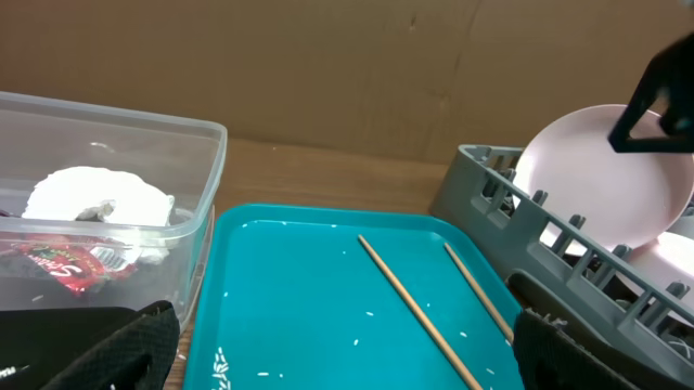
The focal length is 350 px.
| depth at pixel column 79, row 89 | 51.8 centimeters |
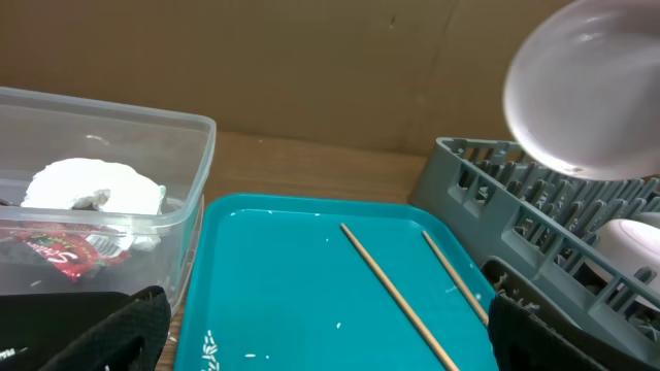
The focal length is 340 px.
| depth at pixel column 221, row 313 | 27.3 centimeters |
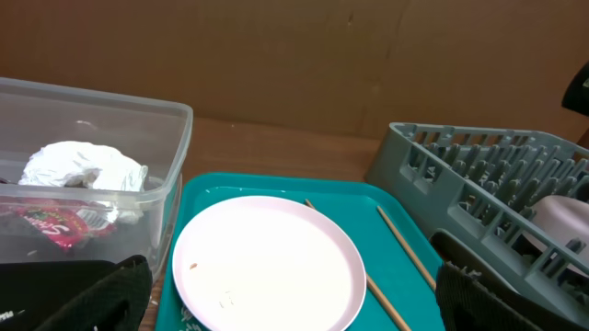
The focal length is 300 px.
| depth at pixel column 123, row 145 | 36.4 centimeters |
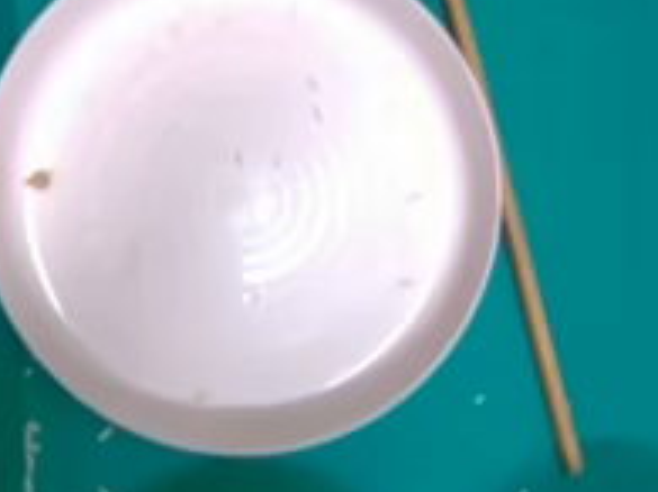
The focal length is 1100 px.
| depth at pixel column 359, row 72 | 41.5 centimeters |
